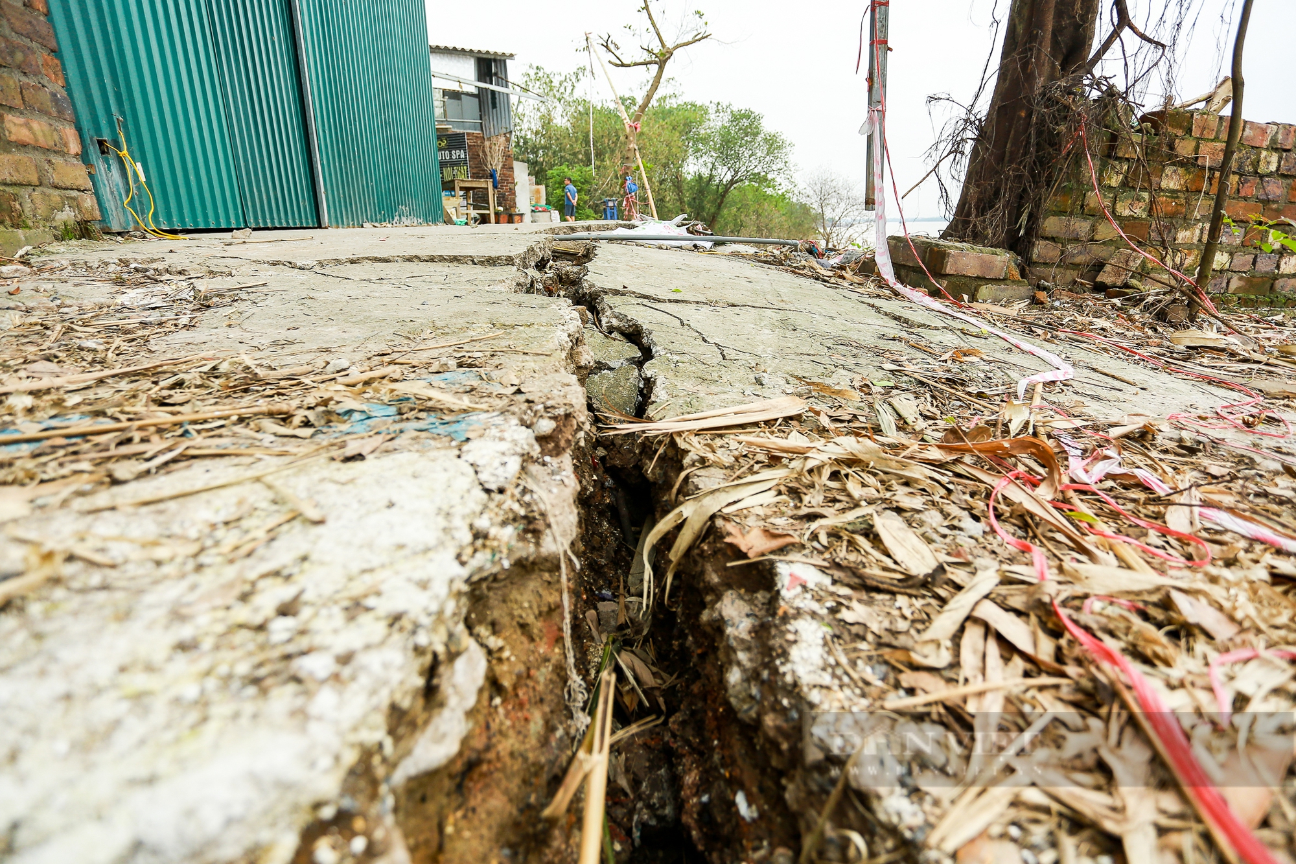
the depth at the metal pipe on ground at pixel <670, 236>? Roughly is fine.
~4.9 meters
